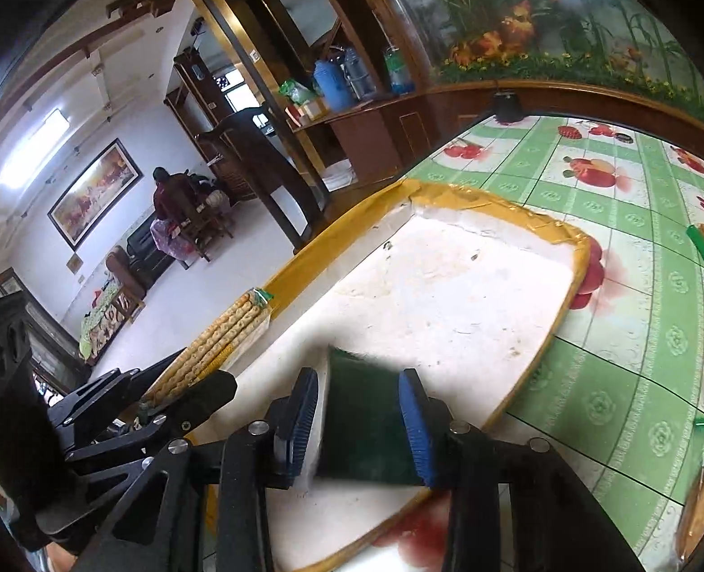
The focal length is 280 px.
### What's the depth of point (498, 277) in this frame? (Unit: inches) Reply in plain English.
Somewhere near 7.1 inches.

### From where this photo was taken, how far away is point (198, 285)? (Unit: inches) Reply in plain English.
96.0 inches, roughly.

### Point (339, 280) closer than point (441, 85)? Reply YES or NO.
YES

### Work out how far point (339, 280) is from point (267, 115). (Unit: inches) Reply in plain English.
Around 38.8 inches, point to point.

